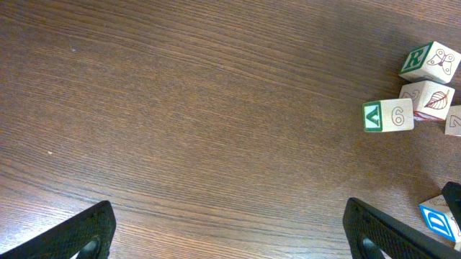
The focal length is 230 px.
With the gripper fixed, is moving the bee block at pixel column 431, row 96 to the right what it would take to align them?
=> No
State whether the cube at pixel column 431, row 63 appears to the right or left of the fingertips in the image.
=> Right
